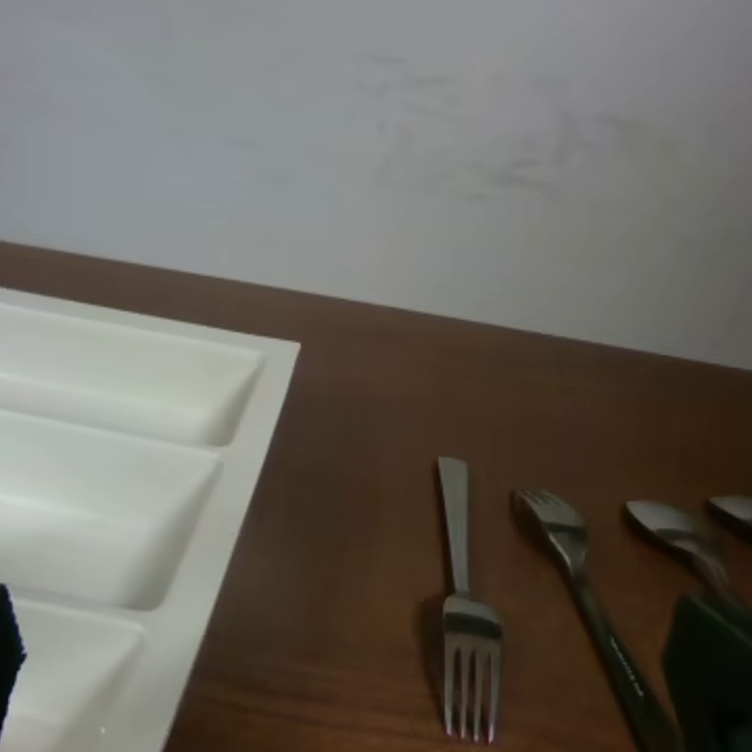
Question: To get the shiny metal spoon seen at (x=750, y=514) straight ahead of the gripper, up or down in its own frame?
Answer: Move the gripper down.

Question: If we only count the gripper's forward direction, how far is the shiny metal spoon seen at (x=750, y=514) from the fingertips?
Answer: About 272 mm, forward only.

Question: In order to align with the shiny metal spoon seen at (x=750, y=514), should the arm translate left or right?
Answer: Easy: right.

